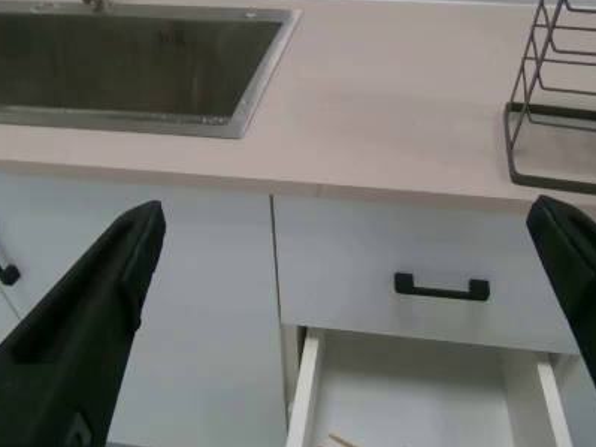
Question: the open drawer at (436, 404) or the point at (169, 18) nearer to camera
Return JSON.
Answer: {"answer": "open drawer at (436, 404)"}

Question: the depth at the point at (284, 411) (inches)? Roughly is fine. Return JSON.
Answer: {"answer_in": 29}

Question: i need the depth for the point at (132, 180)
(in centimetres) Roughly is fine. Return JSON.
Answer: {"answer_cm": 47}

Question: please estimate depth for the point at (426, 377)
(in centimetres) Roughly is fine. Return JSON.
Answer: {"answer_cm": 73}

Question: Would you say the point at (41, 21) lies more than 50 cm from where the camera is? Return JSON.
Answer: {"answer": true}

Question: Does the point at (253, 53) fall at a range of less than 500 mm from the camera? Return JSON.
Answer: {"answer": false}

